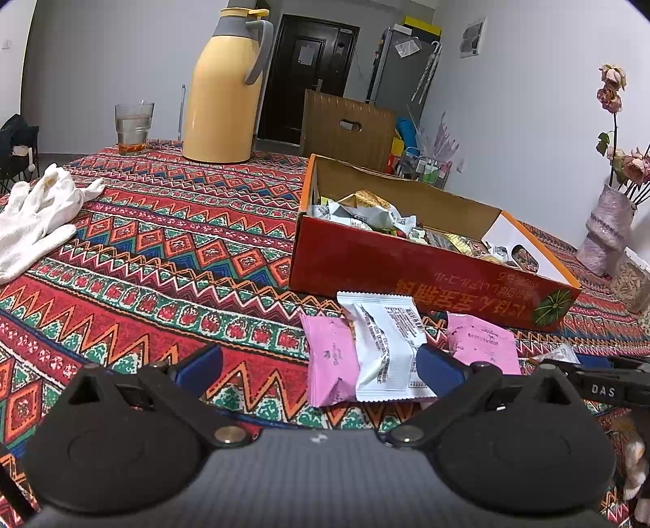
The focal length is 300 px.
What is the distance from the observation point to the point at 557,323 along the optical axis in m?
0.275

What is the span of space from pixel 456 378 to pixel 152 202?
0.375m

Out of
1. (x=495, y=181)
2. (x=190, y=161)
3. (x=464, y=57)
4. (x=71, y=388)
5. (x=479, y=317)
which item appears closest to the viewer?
(x=71, y=388)

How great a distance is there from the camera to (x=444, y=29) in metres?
2.128

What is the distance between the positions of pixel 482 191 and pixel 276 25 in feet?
13.230

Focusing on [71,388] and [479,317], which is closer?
[71,388]

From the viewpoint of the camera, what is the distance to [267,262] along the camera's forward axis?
28.3 centimetres

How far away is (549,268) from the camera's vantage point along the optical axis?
310mm

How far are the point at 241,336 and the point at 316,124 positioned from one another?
1047 millimetres

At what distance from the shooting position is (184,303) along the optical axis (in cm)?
21.2

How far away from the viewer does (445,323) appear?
10.42 inches

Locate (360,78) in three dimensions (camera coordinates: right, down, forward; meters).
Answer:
(0.617, -2.920, 3.922)

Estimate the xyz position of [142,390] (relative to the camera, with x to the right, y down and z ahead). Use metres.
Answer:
(-0.057, 0.038, 0.079)

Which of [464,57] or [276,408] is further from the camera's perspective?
[464,57]

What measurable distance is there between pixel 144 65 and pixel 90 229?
287.4 centimetres

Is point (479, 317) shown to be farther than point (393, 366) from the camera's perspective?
Yes

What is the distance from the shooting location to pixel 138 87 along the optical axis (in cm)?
208.5

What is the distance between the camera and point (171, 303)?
20.9cm

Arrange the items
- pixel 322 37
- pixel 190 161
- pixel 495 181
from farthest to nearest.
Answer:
pixel 322 37 → pixel 495 181 → pixel 190 161

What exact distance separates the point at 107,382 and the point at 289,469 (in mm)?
65

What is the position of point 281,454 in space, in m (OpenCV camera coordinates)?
(-0.008, 0.037, 0.053)

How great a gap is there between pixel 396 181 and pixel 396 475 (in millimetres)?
422

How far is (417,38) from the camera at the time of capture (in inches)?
87.60
